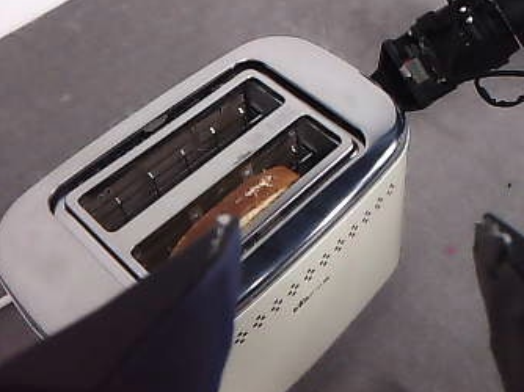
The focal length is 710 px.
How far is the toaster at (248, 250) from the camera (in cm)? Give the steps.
Physical span ≈ 21.8 cm
Endpoints: (121, 123), (336, 338)
Apparent span = √((336 − 121)² + (338 − 123)²) = 304 px
Depth = focal length × physical span ÷ apparent span = 710 × 21.8 ÷ 304 = 50.9 cm
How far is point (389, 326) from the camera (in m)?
0.566
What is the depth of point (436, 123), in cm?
71.4
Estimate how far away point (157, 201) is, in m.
0.435
